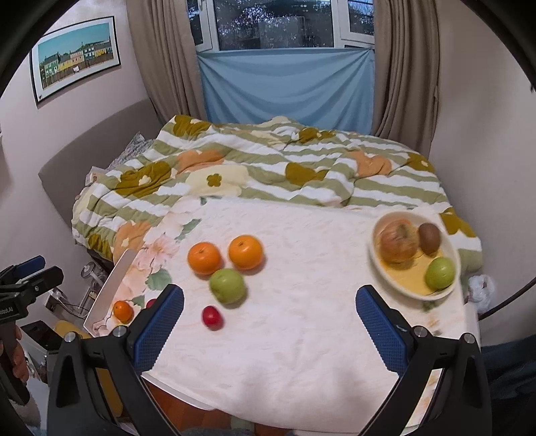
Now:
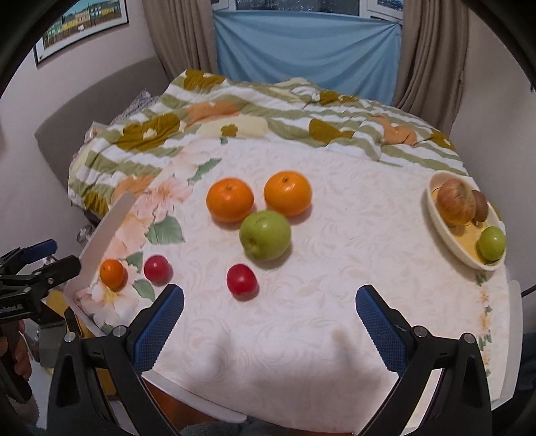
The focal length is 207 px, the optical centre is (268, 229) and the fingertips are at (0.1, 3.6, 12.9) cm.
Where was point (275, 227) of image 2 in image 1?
[231, 281]
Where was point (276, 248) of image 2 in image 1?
[233, 295]
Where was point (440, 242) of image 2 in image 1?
[381, 279]
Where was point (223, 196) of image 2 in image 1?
[198, 257]
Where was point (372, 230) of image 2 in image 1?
[314, 275]
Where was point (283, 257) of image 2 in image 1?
[240, 300]
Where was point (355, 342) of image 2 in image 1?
[291, 361]
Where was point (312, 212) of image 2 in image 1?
[266, 264]
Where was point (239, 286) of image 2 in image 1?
[209, 321]
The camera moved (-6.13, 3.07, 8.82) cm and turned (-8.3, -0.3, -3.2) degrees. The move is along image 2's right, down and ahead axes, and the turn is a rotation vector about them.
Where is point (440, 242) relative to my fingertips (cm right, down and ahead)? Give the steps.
Match in image 1: (381, 279)
Lens distortion: too large to triangulate
Depth ~ 22.2 cm
Right of the camera ~ 24.9 cm
Down from the camera ~ 1.9 cm
Offset = (right, down, depth) - fingertips = (24.9, 1.9, 22.2) - (0.1, 3.6, 12.9) = (24.8, -1.7, 9.3) cm
Would closing now pinch that exact spot? no
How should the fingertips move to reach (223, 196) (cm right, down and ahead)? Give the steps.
Match in image 1: (198, 257)
Lens distortion: too large to triangulate
Depth ~ 23.3 cm
Right of the camera ~ -5.2 cm
Down from the camera ~ -3.8 cm
Offset = (right, down, depth) - fingertips = (-5.2, -3.8, 23.3) - (0.1, 3.6, 12.9) = (-5.3, -7.4, 10.4) cm
Would closing now pinch that exact spot? no
